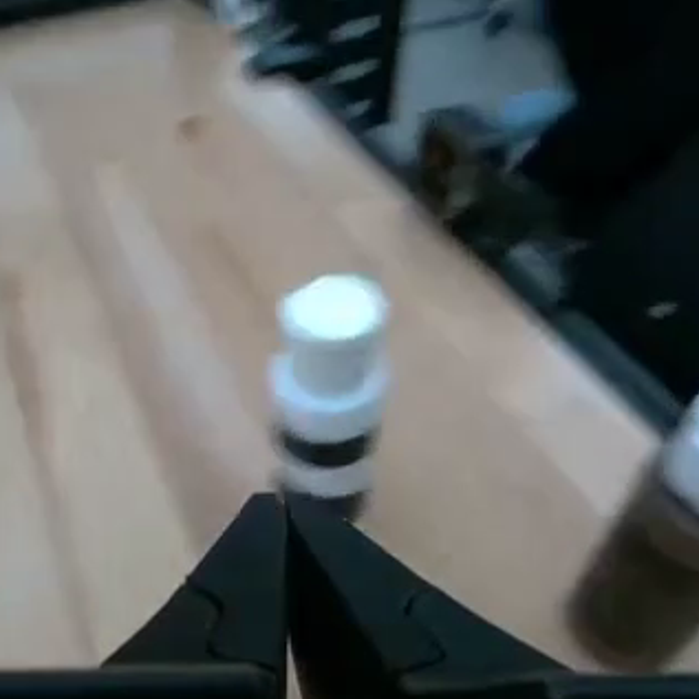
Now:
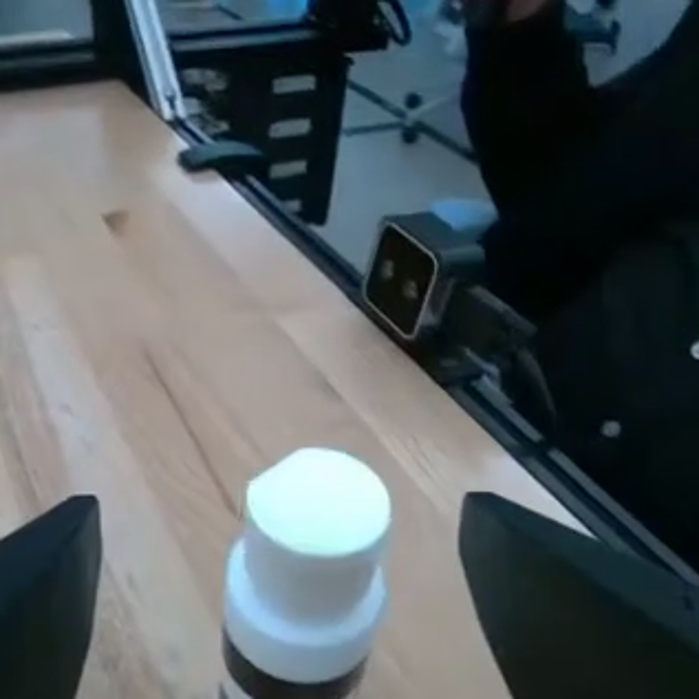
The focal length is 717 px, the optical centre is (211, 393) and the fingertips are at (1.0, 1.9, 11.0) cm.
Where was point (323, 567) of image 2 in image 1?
[335, 349]
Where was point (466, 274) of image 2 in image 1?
[497, 159]
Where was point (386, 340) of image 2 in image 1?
[438, 226]
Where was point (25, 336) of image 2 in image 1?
[116, 229]
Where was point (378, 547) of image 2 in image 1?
[375, 336]
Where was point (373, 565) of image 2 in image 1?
[375, 352]
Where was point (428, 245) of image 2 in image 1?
[452, 134]
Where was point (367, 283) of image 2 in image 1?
[419, 175]
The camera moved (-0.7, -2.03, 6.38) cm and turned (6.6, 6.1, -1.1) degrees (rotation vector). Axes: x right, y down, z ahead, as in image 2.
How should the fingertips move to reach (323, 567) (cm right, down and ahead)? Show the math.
Same point in image 1: (335, 349)
Lens distortion: small
Corrected for the turn = (335, 349) rotated by (-6.6, -6.1, 1.1) degrees = (257, 433)
Shift in y = 433 - 567 = -134 px
Pixels from centre = 433 - 393 = 40 px
Depth = (focal length · move down - pixels from centre · move ahead) / shift = (717 · (-2.03) - 40 · 6.38) / (-134) = (-1455.51 - 255.2) / (-134) = -1710.71 / (-134) = 12.8 cm
Right of the camera = (x - centre x) · depth / focal length = (323 - 211) · 12.8 / 717 = 2.0 cm
Down from the camera = (y - centre y) · depth / focal length = (567 - 393) · 12.8 / 717 = 3.1 cm
From the fingertips = (right, down, depth) - fingertips = (2.0, 3.1, 12.8) - (1.0, 1.9, 11.0) = (1.0, 1.2, 1.8) cm
Between the fingers? maybe
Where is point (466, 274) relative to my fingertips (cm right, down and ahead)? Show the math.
Same point in image 1: (497, 159)
Lens distortion: small
Corrected for the turn = (497, 159) rotated by (-6.6, -6.1, 1.1) degrees = (408, 258)
Shift in x = 408 - 466 = -58 px
Pixels from centre = 408 - 211 = 197 px
Depth = (focal length · move right - pixels from centre · move ahead) / shift = (717 · (-0.7) - 197 · 6.38) / (-58) = (-501.9 - 1256.86) / (-58) = -1758.76 / (-58) = 30.3 cm
Right of the camera = (x - centre x) · depth / focal length = (466 - 211) · 30.3 / 717 = 10.8 cm
Down from the camera = (y - centre y) · depth / focal length = (274 - 393) · 30.3 / 717 = -5.0 cm
From the fingertips = (right, down, depth) - fingertips = (10.8, -5.0, 30.3) - (1.0, 1.9, 11.0) = (9.8, -6.9, 19.3) cm
Between the fingers? no
